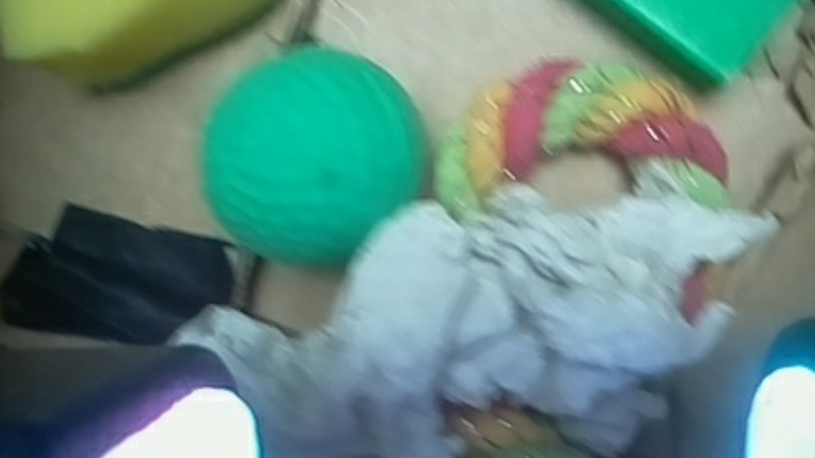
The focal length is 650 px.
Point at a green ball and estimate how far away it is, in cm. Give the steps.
Position in the image: (314, 147)
Opposite edges: (227, 229), (393, 81)
Apparent size = √((393 − 227)² + (229 − 81)²) = 222 px
True size ≈ 3.8 cm
Depth = focal length × true size / apparent size = 650 × 3.8 / 222 = 11.1 cm
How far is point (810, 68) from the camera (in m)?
0.13
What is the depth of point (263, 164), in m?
0.10
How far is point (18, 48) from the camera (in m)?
0.11
